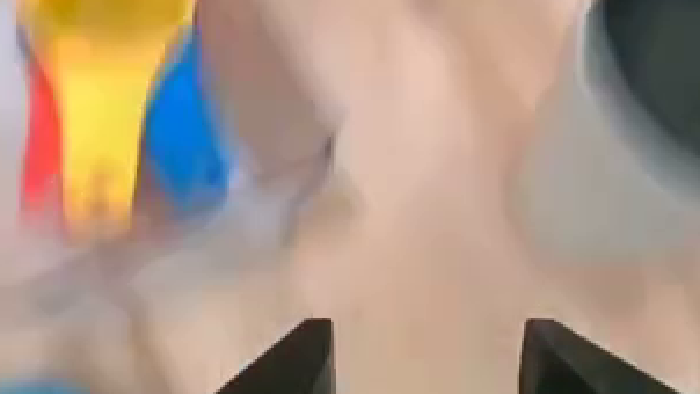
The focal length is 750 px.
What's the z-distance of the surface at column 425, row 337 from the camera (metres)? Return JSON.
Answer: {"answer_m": 0.372}
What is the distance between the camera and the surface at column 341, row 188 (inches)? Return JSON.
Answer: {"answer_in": 15.7}
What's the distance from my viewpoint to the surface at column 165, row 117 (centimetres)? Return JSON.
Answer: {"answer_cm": 33.7}
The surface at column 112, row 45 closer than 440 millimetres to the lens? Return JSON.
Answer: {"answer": true}
